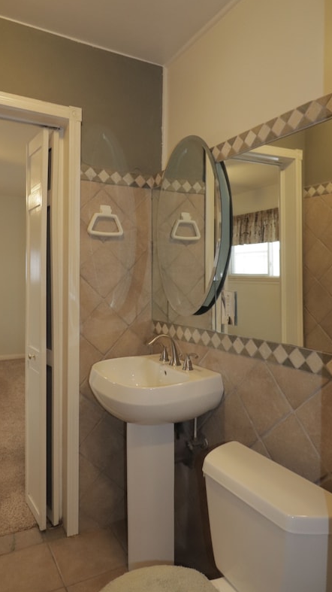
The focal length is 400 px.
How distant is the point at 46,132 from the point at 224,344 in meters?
1.38

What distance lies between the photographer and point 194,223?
1.95 meters

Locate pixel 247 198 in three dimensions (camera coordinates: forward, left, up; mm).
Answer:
(1659, -331, 402)

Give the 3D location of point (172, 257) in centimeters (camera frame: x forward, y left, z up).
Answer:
(209, -3, 20)

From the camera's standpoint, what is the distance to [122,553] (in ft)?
6.51

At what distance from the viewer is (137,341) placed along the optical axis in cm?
222

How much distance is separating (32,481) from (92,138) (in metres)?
1.88

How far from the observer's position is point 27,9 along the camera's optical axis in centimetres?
171

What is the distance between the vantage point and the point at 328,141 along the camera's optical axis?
131cm

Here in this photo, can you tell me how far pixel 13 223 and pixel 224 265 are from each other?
4.99m

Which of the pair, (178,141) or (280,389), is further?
(178,141)

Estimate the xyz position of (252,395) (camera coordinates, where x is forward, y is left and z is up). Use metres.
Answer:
(1.61, -0.33, -0.39)

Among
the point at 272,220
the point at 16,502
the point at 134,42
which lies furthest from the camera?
the point at 16,502

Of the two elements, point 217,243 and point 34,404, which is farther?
point 34,404

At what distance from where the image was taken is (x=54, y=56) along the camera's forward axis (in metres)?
1.91

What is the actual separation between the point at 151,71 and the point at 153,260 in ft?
3.44

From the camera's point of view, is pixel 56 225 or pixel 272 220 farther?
pixel 56 225

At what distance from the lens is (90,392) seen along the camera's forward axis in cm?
208

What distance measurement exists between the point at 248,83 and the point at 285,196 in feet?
1.79

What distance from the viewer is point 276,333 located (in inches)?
59.1

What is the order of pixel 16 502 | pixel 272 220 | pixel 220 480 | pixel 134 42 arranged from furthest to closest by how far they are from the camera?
pixel 16 502 > pixel 134 42 > pixel 272 220 > pixel 220 480

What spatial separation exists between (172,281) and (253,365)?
2.21 feet

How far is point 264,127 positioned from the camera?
1569 mm
